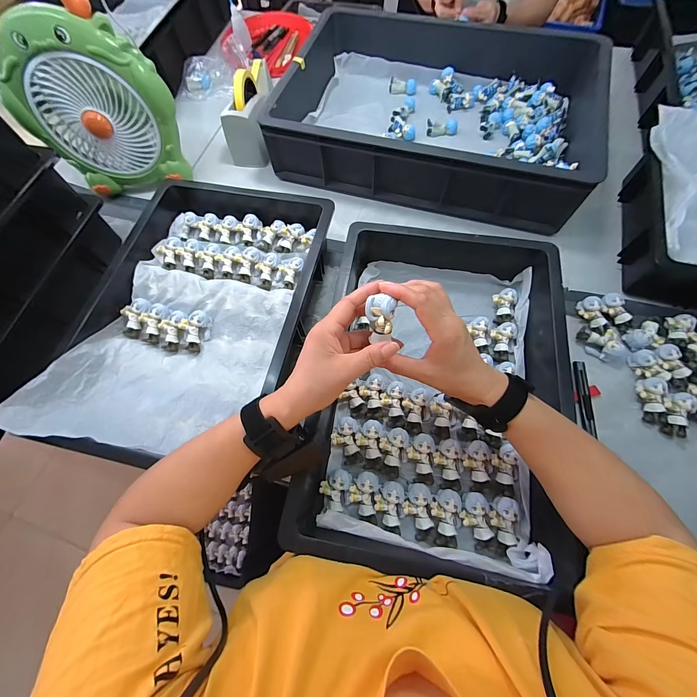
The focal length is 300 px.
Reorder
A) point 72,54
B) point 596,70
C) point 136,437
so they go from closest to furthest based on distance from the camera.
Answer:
point 136,437
point 72,54
point 596,70

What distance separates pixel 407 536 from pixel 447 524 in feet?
0.177

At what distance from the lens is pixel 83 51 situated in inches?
18.64

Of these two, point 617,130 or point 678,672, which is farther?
point 617,130

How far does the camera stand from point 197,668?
195 millimetres

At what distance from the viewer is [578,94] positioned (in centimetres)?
62.2

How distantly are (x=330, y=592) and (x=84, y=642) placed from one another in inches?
6.55

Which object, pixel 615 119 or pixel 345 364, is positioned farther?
pixel 615 119

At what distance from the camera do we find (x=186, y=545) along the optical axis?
273mm

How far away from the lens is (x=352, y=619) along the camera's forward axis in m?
0.242

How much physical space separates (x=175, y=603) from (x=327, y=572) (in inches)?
4.83

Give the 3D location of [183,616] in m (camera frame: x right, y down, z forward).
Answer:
(-0.123, 0.200, 0.224)

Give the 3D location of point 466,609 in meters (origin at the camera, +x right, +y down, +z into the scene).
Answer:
(0.096, 0.211, 0.242)

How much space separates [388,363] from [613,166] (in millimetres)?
738

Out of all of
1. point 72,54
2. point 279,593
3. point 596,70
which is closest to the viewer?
point 279,593

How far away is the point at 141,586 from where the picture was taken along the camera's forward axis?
22.3 cm

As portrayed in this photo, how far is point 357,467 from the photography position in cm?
41.7

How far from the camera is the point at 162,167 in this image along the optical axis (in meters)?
0.618

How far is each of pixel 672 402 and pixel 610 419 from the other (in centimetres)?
7.3

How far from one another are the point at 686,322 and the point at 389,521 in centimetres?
52.8

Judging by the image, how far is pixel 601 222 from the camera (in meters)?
0.576

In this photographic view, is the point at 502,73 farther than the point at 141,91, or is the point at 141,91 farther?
the point at 502,73

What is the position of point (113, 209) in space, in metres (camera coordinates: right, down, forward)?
(-0.519, -0.307, 0.661)
